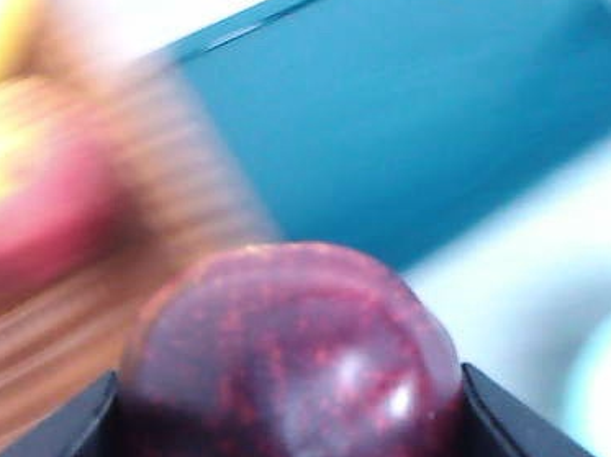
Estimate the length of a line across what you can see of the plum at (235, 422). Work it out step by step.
True span: about 5.0 cm
Opposite edges: (113, 422), (461, 422)
Span in pixels = 461 - 113 = 348 px
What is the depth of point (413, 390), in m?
0.099
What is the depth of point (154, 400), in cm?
10.2
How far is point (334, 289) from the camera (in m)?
0.107
